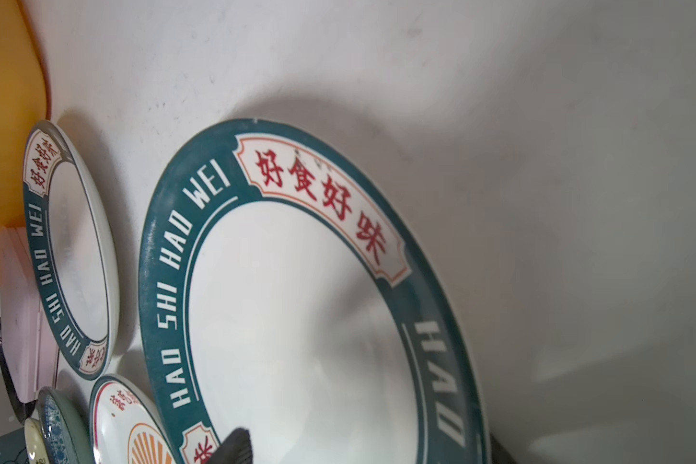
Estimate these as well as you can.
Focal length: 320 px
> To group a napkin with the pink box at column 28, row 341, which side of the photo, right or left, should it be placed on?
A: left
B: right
A
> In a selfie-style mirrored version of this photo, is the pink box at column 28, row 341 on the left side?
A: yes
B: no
B
